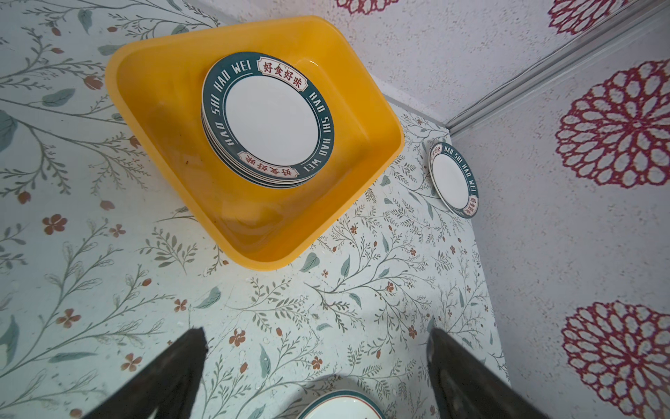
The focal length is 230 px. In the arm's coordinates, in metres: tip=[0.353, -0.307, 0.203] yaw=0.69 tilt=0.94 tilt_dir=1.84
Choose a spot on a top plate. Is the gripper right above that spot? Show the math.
Top plate: pixel (268, 117)
Going straight down, the gripper lands at: (224, 318)
Offset right in the image ≈ 0.021 m
Offset up in the image ≈ 0.238 m
Image right, in the arm's axes = (cos(yaw), sin(yaw)) = (cos(0.69), sin(0.69)) = (0.771, 0.637)
Image up, in the arm's axes = (-sin(yaw), cos(yaw)) = (-0.637, 0.771)
Move = offset right × image right + offset up × image up = 0.021 × (0.771, 0.637) + 0.238 × (-0.637, 0.771) = (-0.135, 0.197) m
Goal = tip + move = (0.353, -0.307) + (-0.135, 0.197) = (0.218, -0.110) m
Length of the move = √((-0.135)² + 0.197²) = 0.239 m
Lined up (within 0.02 m)? 0.239 ≥ 0.02, so no
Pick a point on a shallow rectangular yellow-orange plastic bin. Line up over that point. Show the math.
Shallow rectangular yellow-orange plastic bin: pixel (263, 224)
Going straight down, the gripper lands at: (224, 318)
Offset right in the image ≈ 0.035 m
Offset up in the image ≈ 0.105 m
Image right, in the arm's axes = (cos(yaw), sin(yaw)) = (cos(0.69), sin(0.69)) = (0.771, 0.637)
Image up, in the arm's axes = (-sin(yaw), cos(yaw)) = (-0.637, 0.771)
Move = offset right × image right + offset up × image up = 0.035 × (0.771, 0.637) + 0.105 × (-0.637, 0.771) = (-0.040, 0.103) m
Goal = tip + move = (0.353, -0.307) + (-0.040, 0.103) = (0.313, -0.204) m
Length of the move = √((-0.040)² + 0.103²) = 0.110 m
Lined up before the move (within 0.02 m)? 0.110 ≥ 0.02, so no
